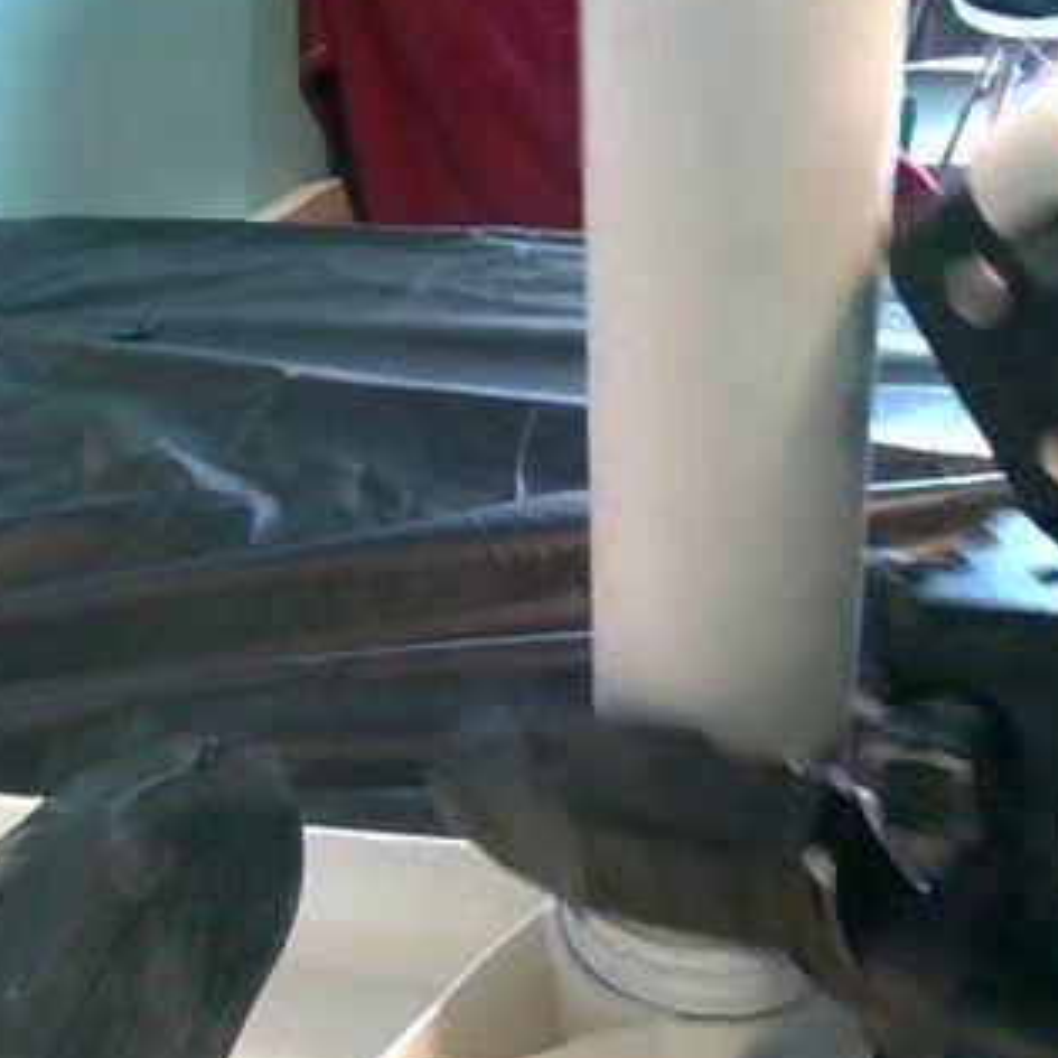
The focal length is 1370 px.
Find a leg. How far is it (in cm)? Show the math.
Position in the image: (733, 283)
Edge pixels: (589, 300), (871, 300)
Size in the image = 871 − 589 = 282 px
Physical size ≈ 3.0 cm
Distance from the camera = focal length × physical size ÷ size in the image = 1370 × 3.0 ÷ 282 = 14.6 cm
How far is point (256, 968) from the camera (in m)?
0.094
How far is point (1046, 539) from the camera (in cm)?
16.8
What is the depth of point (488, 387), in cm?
43.8
